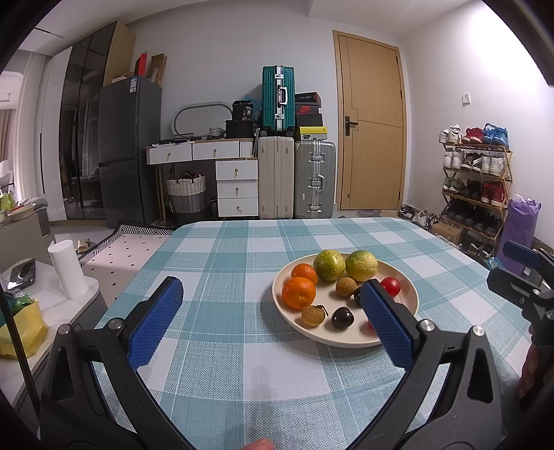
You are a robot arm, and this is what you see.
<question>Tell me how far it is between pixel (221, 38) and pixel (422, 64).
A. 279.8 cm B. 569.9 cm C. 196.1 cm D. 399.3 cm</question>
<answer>A.</answer>
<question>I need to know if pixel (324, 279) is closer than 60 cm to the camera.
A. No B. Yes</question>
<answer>B.</answer>
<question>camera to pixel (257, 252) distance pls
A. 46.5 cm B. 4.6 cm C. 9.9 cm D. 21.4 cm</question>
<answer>A.</answer>
